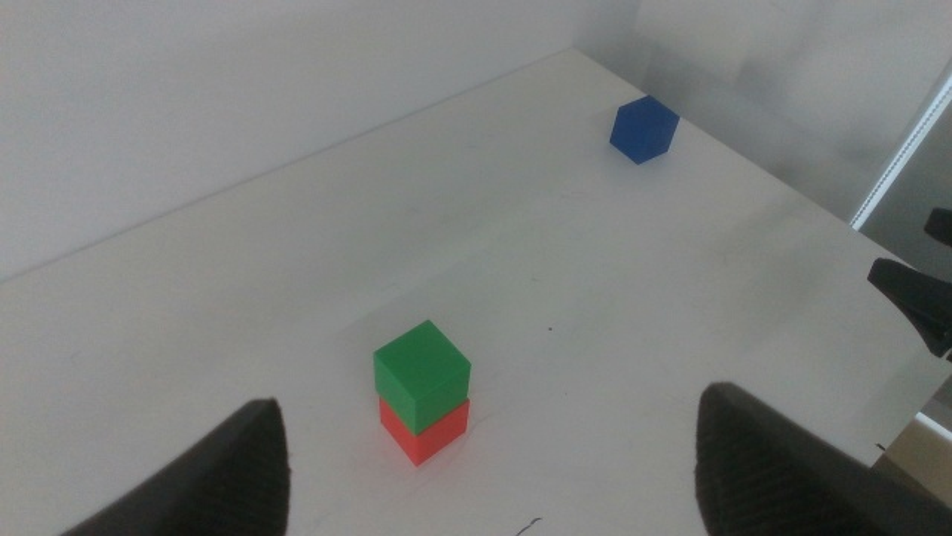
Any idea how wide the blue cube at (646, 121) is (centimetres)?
7.6cm
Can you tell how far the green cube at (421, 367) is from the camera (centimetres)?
47.0cm
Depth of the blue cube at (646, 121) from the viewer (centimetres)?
79.7cm
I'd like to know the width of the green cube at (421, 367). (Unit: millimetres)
66mm
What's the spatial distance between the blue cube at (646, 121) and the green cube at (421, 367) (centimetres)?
47.3cm
